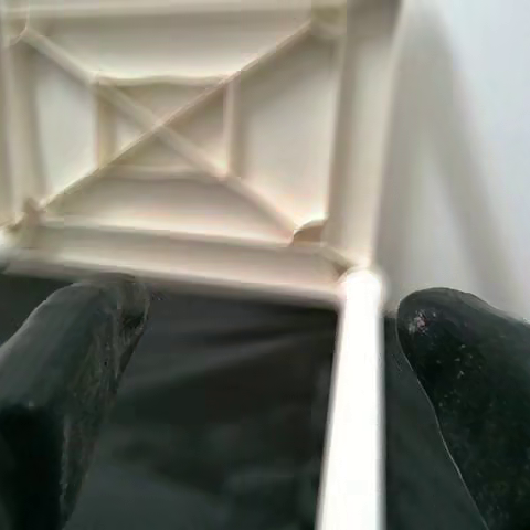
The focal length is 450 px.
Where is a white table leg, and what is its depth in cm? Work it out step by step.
Location: (351, 410)
Edge pixels: (330, 399), (383, 399)
Size in the image = 383 − 330 = 53 px
True size ≈ 2.9 cm
Distance from the camera = focal length × true size ÷ size in the image = 450 × 2.9 ÷ 53 = 24.6 cm
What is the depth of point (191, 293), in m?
0.472
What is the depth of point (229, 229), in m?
0.470
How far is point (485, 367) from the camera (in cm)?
7.0
